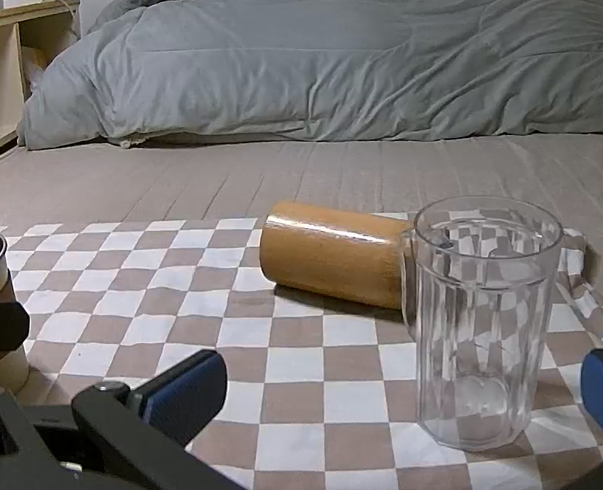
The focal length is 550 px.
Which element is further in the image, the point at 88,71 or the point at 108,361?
the point at 88,71

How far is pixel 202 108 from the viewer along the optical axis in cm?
108.2

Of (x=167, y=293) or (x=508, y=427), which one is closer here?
(x=508, y=427)

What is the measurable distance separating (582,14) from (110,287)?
48.17 inches

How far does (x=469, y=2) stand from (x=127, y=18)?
2.709 feet

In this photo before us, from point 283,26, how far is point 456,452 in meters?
1.037

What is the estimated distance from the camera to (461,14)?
3.797 ft

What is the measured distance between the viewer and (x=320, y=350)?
15.17 inches

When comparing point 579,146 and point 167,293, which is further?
point 579,146

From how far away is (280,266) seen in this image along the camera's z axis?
1.418 feet

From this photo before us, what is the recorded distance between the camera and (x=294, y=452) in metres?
0.303

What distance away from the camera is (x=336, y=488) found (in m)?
0.277

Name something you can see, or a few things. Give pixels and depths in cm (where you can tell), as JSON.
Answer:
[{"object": "wooden cup", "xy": [333, 251], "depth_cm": 40.8}, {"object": "clear glass mug", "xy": [481, 325]}]

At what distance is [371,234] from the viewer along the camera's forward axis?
401mm

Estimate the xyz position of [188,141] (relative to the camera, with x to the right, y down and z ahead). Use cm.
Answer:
(-24.1, -21.2, 112.5)

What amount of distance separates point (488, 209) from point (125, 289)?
1.082 feet

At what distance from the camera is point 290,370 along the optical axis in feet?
1.210

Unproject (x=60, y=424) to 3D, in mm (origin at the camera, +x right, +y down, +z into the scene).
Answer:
(-43, 31, 85)
